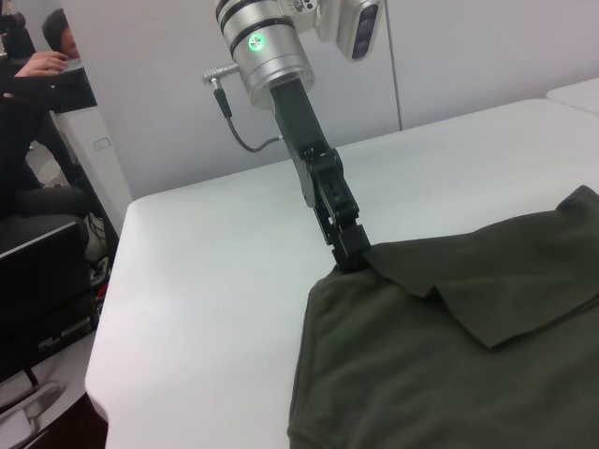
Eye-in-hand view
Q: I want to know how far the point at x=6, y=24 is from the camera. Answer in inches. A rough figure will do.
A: 72
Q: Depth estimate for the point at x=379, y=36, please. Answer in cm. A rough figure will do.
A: 75
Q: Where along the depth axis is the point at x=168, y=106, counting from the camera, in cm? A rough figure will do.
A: 74
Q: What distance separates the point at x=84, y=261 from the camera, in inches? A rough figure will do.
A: 33
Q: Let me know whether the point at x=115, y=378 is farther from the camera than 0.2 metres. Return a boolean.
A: true
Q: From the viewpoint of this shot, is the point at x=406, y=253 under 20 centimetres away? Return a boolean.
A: false
